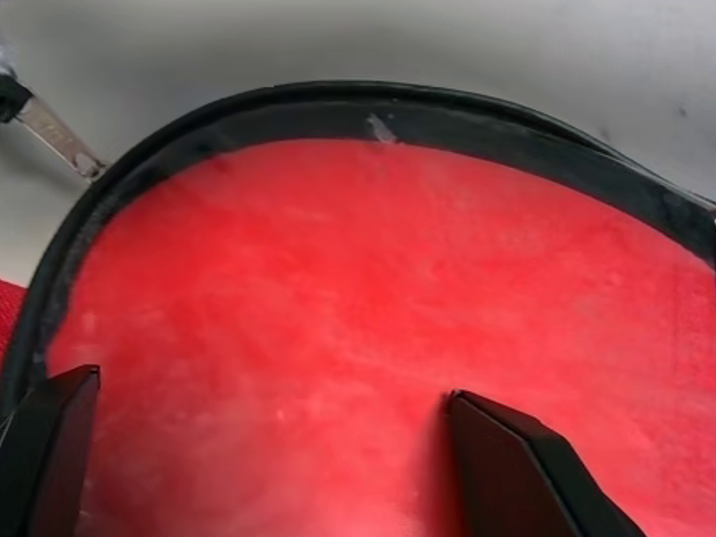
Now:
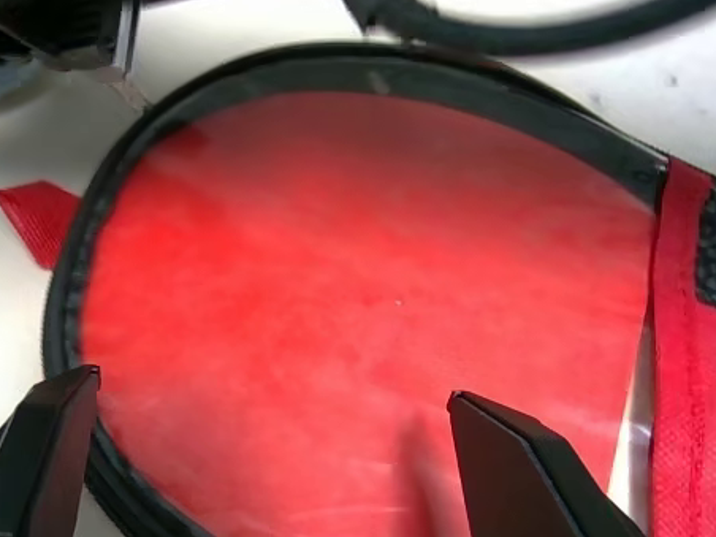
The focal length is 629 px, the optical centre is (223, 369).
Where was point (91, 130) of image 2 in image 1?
[21, 199]
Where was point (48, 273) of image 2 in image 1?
out of view
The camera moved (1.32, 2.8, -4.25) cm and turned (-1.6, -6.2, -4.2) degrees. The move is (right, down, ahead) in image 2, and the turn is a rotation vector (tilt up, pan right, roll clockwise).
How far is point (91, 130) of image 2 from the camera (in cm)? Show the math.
Same point in image 1: (21, 199)
Lens distortion: small
Corrected for the turn = (21, 199) rotated by (1.6, 6.2, 4.2) degrees = (106, 173)
Disparity in y = 173 - 130 = 43 px
Pixels from centre = 173 - 369 = -196 px
Depth = (focal length * move down - pixels from centre * move ahead) / disparity = (629 * 2.8 - (-196) * (-4.25)) / 43 = (1761.2 - 833) / 43 = 928.2 / 43 = 21.6 cm
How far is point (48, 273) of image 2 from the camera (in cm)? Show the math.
Same point in image 1: out of view, so can't triangulate
Depth ≈ 19.0 cm
